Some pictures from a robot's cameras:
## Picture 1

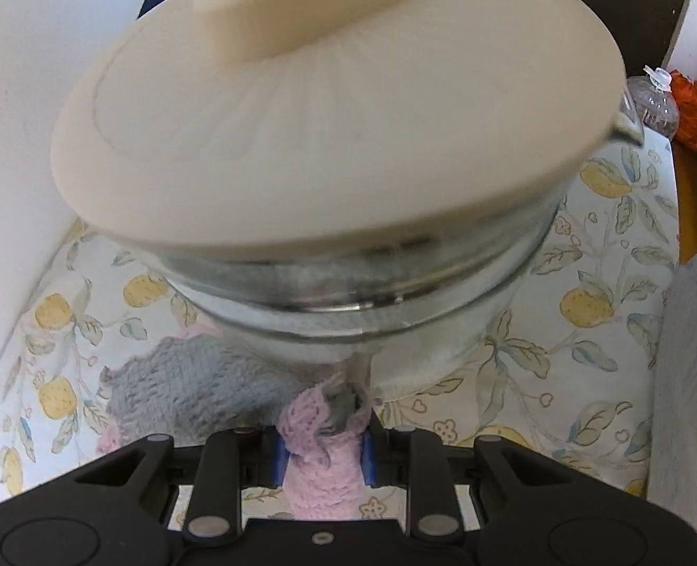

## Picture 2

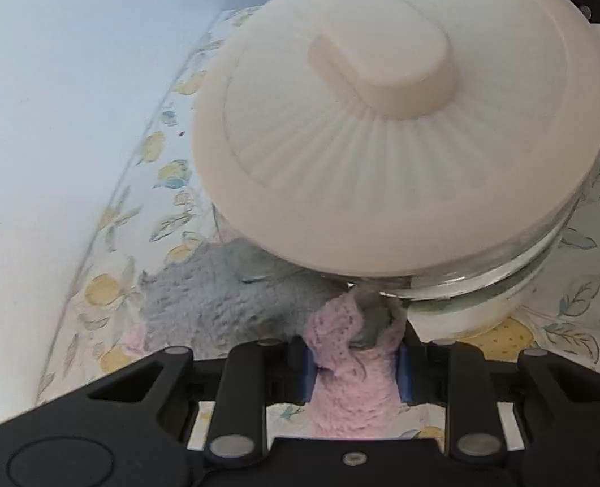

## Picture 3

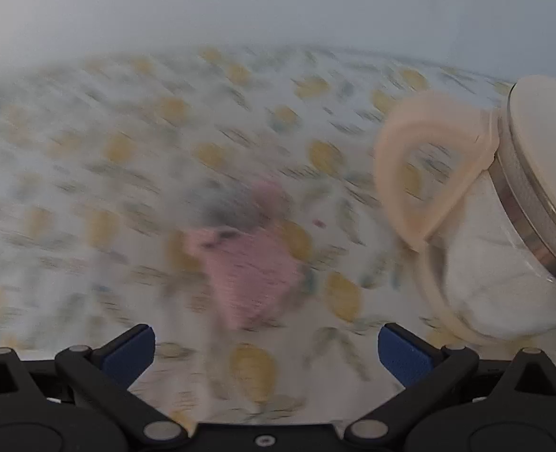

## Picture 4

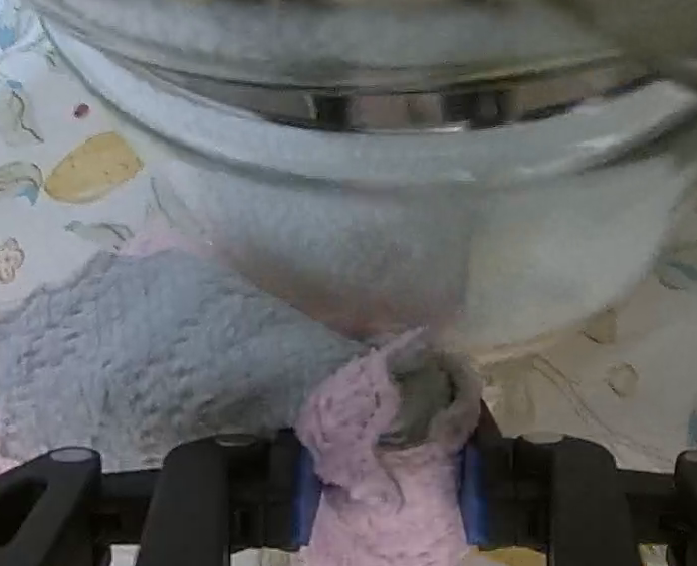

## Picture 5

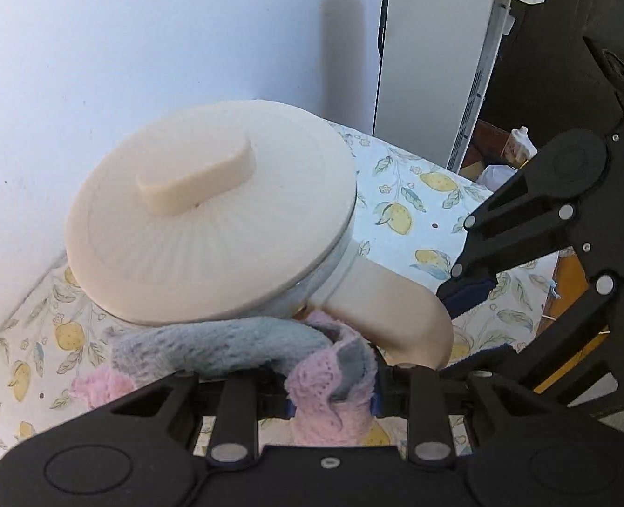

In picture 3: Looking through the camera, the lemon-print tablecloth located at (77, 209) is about 30 cm away.
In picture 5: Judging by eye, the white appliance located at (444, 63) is 45 cm from the camera.
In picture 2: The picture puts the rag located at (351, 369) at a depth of 11 cm.
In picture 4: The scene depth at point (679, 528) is 9 cm.
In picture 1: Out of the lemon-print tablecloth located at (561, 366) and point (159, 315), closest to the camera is the lemon-print tablecloth located at (561, 366).
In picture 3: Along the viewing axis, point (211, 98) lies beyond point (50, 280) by 11 cm.
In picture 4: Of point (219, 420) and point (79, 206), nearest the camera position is point (219, 420).
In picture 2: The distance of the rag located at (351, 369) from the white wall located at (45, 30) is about 38 cm.
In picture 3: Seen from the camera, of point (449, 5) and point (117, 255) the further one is point (449, 5).
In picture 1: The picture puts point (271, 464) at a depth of 10 cm.
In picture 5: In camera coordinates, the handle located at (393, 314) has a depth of 15 cm.
